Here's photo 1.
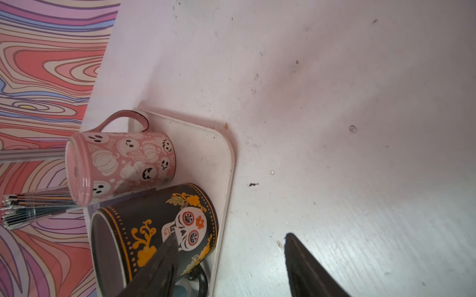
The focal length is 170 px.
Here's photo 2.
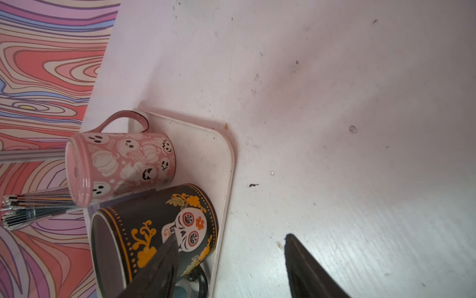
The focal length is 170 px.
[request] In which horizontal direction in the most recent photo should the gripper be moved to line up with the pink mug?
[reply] Left.
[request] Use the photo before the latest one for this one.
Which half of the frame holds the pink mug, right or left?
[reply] Left.
